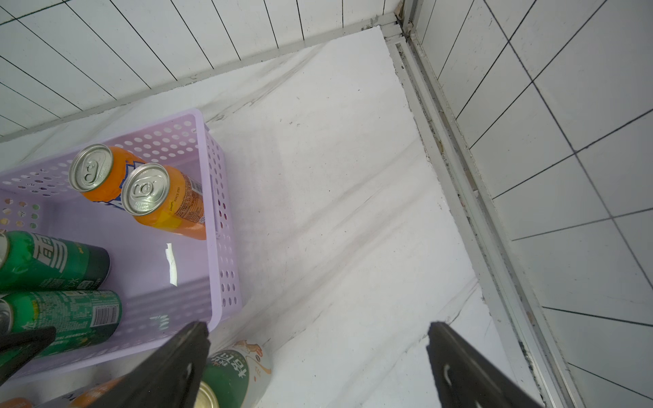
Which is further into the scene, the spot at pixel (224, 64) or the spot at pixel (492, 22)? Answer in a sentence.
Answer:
The spot at pixel (224, 64) is more distant.
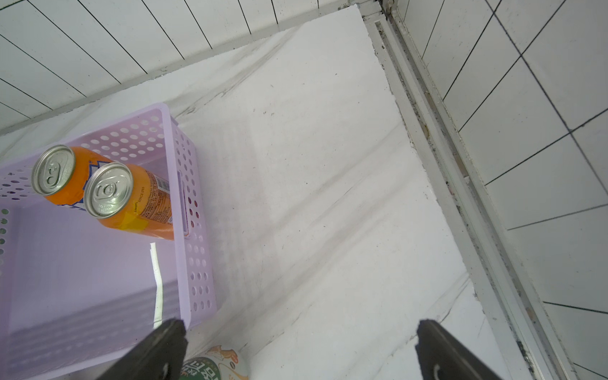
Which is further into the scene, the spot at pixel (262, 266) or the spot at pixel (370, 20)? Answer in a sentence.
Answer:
The spot at pixel (370, 20) is more distant.
